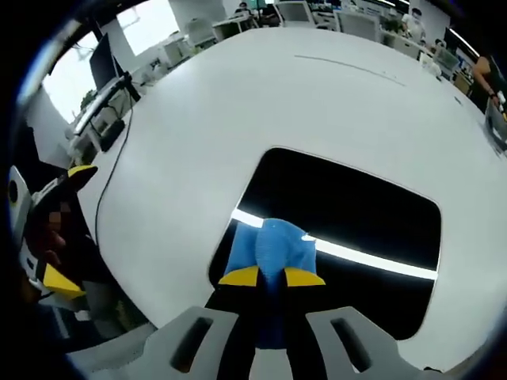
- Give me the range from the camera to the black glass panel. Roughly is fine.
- 14 cm
